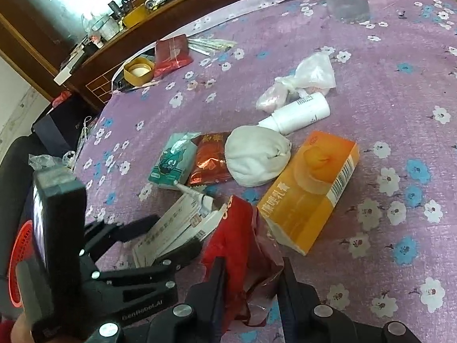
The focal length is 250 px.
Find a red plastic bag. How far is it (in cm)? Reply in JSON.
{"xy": [241, 240], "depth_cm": 10.3}
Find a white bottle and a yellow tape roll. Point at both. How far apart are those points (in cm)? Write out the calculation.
White bottle: at (299, 112), depth ≈ 24.5 cm
Yellow tape roll: at (139, 70), depth ≈ 46.6 cm
Difference in the image plane ≈ 36.8 cm
Depth difference = 46.6 - 24.5 = 22.1 cm
Total distance = √(difference in the image plane² + depth difference²) = √(36.8² + 22.1²) = 42.9 cm
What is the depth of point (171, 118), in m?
0.368
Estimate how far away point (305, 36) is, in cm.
34.5
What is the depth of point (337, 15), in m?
0.334
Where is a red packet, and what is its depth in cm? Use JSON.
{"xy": [171, 54], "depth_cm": 46.0}
